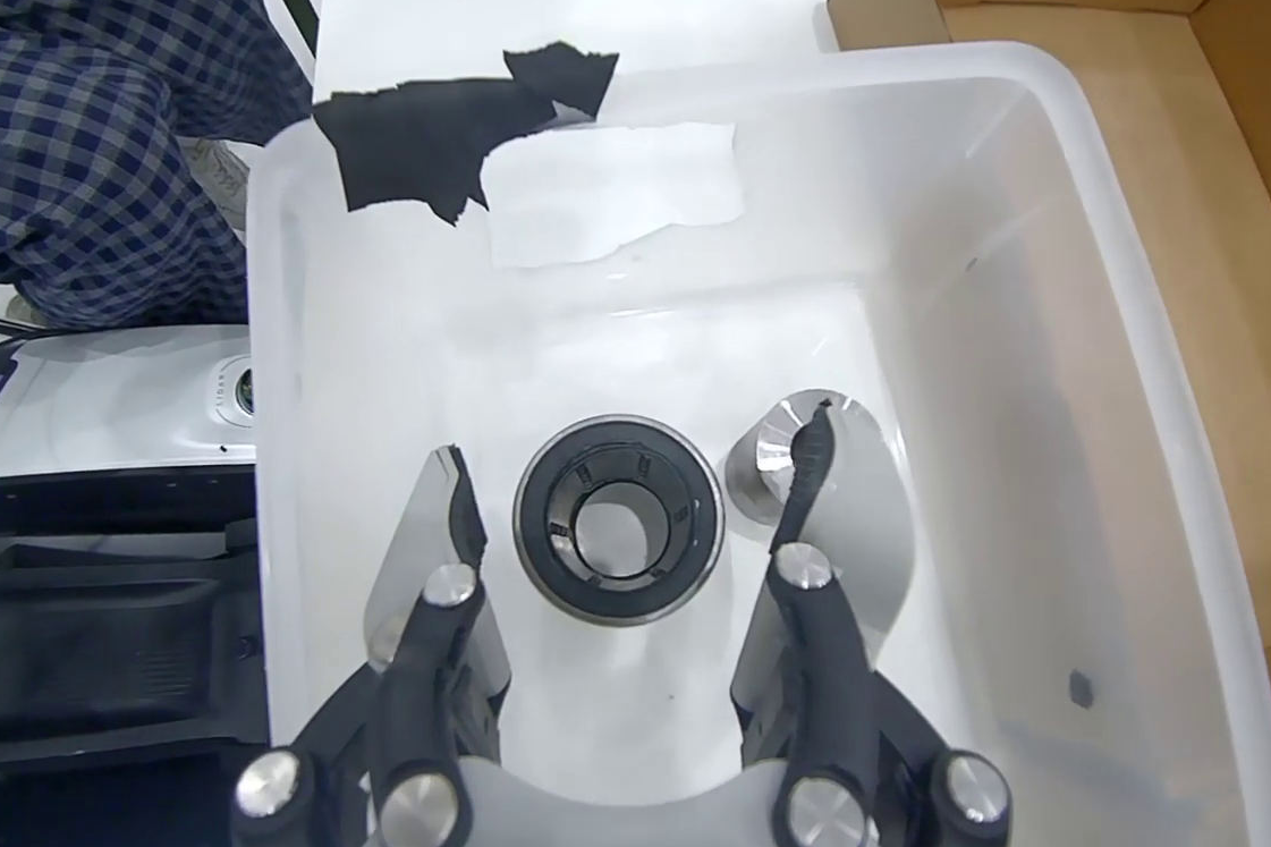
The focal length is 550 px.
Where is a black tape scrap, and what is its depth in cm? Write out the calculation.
Location: (416, 141)
Edges: (340, 172), (599, 108)
Apparent size = √((599 − 340)² + (172 − 108)²) = 267 px
Real size ≈ 6.3 cm
Depth = focal length × real size ÷ apparent size = 550 × 6.3 ÷ 267 = 13.0 cm
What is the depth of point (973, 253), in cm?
15.8
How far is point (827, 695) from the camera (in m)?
0.070
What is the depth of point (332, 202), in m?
0.132
